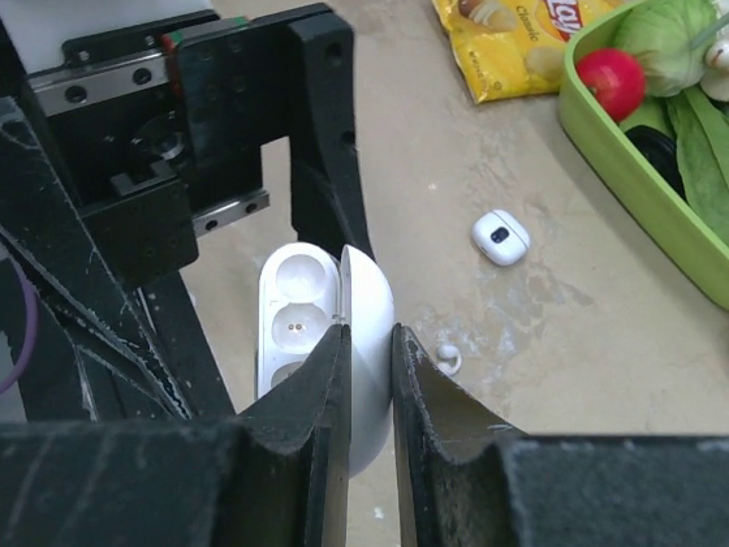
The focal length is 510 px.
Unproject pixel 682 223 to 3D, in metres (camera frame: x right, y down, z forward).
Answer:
(0.282, -0.044, 0.442)

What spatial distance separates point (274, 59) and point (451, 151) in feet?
1.28

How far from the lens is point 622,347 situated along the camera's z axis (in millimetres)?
465

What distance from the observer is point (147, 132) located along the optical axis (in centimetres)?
17.8

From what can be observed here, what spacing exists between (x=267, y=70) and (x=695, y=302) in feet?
1.58

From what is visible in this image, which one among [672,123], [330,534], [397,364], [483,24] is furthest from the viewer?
[483,24]

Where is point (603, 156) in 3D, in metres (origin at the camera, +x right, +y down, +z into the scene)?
(0.238, -0.116, 0.500)

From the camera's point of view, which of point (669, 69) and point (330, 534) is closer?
point (330, 534)

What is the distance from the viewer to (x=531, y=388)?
0.45 metres

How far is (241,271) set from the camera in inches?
18.81

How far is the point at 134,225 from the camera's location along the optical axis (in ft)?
0.62

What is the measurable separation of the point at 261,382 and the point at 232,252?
13.92 inches

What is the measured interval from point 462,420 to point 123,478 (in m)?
0.06

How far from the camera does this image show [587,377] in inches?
17.82

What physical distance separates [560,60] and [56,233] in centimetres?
56.7

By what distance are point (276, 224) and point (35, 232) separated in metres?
0.36

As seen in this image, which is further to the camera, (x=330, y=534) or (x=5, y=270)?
(x=5, y=270)

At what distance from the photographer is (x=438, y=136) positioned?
54.8cm

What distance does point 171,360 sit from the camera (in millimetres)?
445

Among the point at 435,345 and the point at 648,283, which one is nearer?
the point at 435,345

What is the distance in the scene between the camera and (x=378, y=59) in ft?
1.93

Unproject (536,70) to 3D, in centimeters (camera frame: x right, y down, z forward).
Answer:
(19.1, -22.5, 56.0)

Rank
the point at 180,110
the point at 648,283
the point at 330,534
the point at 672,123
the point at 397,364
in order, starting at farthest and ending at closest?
the point at 672,123 → the point at 648,283 → the point at 180,110 → the point at 397,364 → the point at 330,534
